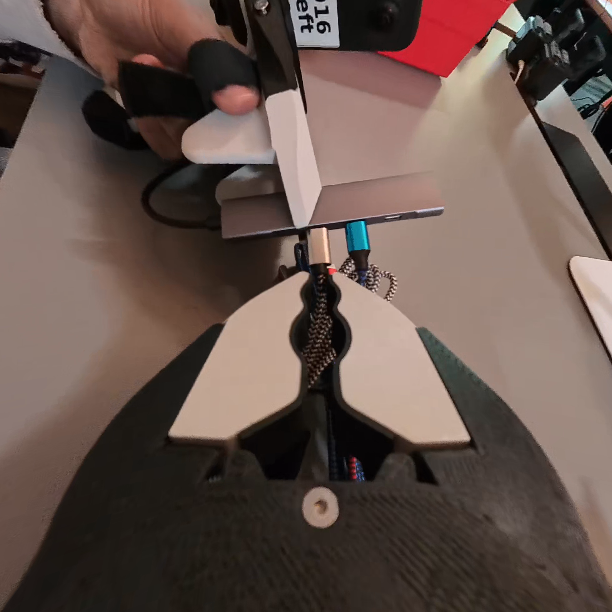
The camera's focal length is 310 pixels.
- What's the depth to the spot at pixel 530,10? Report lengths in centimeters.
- 200.3 centimeters.
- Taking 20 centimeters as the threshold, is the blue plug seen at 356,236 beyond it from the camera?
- No.
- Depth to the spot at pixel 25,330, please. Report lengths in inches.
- 5.9 inches.
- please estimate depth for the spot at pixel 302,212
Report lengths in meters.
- 0.135 meters.
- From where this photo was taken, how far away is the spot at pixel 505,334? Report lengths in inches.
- 10.0 inches.
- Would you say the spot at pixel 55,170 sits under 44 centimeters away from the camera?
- Yes.
